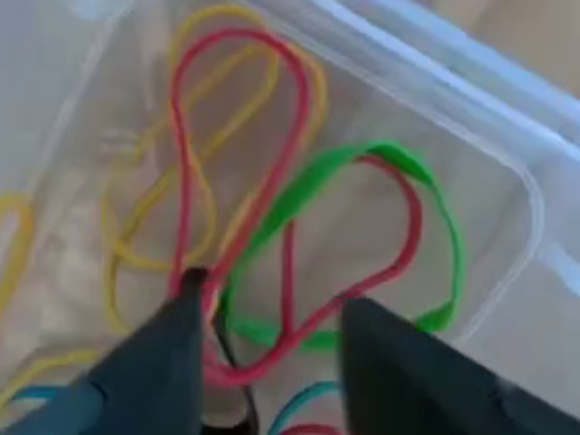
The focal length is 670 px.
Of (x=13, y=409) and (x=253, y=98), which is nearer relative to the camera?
(x=253, y=98)

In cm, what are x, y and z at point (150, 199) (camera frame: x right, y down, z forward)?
(-3.5, -0.4, 16.4)

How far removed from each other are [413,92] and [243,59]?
1.59 inches

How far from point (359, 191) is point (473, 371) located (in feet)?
0.292

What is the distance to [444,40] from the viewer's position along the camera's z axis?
15.7cm

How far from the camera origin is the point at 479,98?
0.162m

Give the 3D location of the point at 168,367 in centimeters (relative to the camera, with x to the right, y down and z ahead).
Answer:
(-1.4, 1.8, 7.8)

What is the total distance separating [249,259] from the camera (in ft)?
0.557

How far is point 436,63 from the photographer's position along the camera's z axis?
0.520ft

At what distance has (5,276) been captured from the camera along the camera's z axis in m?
0.168

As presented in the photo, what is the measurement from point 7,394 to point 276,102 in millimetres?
110

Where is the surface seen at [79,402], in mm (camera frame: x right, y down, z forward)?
(-22, 19, 67)

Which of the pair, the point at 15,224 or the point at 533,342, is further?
the point at 533,342

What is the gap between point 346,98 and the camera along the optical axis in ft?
0.524

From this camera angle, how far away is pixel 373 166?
166 millimetres

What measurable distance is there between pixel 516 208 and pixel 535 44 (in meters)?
0.039

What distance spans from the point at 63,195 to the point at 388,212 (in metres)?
0.081

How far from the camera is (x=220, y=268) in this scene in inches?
6.53

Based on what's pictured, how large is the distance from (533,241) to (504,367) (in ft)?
0.119

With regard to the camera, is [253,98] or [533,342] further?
[533,342]

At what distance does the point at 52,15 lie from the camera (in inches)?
5.84
